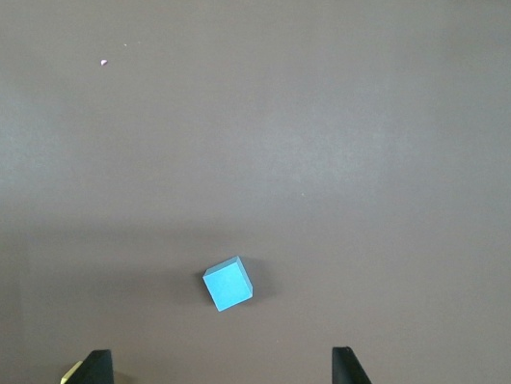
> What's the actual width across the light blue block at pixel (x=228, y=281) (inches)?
2.5 inches
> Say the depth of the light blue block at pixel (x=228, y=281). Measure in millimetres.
584 millimetres
